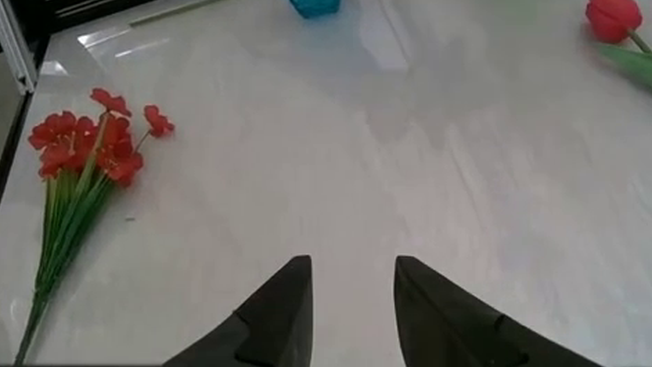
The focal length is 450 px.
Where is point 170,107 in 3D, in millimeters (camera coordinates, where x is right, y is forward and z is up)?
(-161, 462, 79)

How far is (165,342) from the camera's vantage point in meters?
0.318

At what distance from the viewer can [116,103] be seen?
1.255 feet

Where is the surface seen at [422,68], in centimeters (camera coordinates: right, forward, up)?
(8.8, 41.6, 10.5)

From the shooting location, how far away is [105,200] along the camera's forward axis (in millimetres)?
402

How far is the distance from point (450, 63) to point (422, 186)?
0.135 meters

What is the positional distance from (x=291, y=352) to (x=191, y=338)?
0.275 metres

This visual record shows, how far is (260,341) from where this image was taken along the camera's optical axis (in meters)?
0.064

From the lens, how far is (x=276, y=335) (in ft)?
0.214

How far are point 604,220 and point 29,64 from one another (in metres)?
0.628

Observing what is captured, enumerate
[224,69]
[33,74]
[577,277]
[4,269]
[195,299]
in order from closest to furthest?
[577,277] < [195,299] < [4,269] < [224,69] < [33,74]

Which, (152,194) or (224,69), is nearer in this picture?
(152,194)

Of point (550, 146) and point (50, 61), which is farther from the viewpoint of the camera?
point (50, 61)

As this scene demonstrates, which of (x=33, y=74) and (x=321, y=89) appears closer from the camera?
(x=321, y=89)

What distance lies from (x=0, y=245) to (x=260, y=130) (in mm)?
267

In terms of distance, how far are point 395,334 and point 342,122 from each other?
191mm

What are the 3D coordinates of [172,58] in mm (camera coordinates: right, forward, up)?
(-175, 508, 142)

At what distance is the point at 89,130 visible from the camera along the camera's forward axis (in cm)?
41.2

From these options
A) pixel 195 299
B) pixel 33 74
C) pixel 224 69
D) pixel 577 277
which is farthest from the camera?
pixel 33 74

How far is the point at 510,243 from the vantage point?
12.05 inches

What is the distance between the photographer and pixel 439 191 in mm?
341

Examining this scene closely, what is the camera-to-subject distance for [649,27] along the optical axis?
38.6 cm

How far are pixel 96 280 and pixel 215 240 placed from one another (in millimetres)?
107
